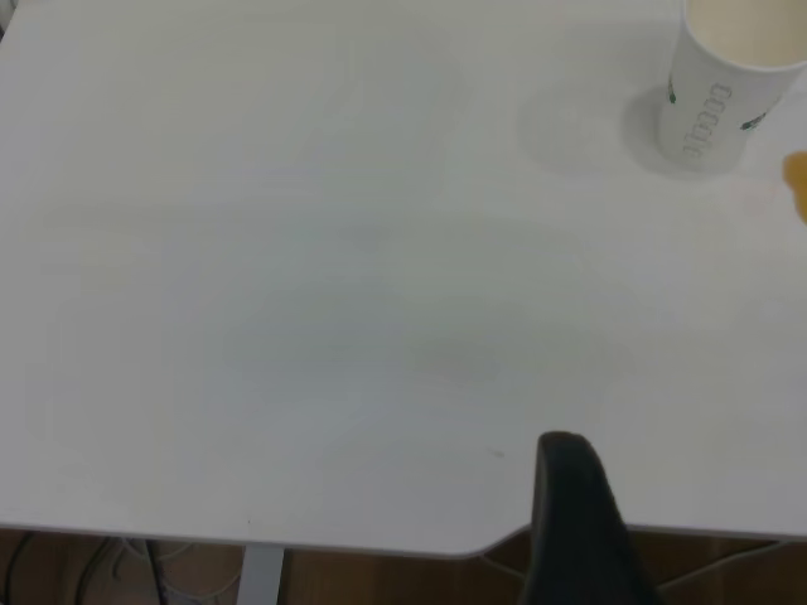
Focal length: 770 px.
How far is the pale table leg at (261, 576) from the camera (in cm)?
124.4
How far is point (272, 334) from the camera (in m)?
0.50
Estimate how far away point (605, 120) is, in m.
0.58
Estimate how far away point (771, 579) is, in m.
1.18
